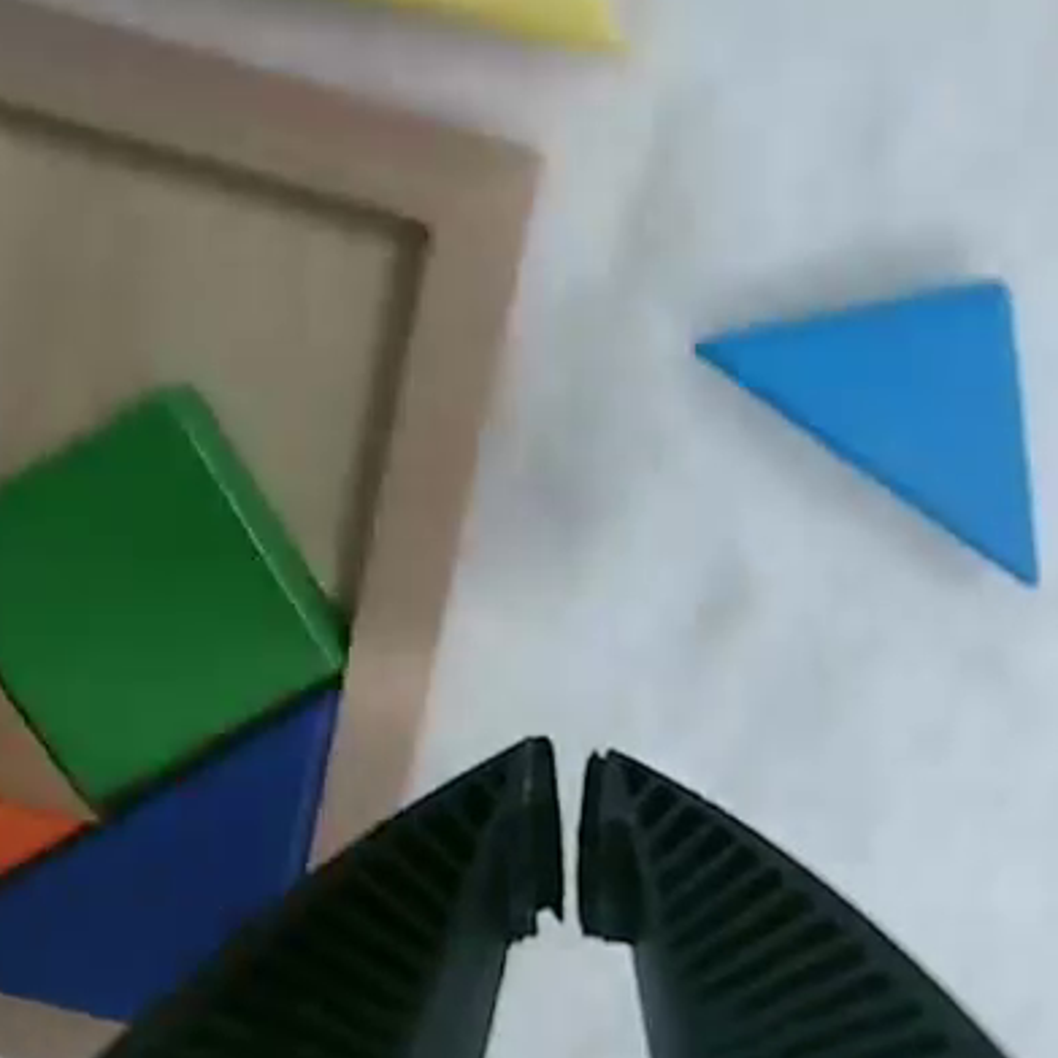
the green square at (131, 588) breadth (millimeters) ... 37
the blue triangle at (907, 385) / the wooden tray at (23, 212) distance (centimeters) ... 9.8
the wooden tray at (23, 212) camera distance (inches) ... 5.2
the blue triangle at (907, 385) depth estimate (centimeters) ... 13.2
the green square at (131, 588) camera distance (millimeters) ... 137
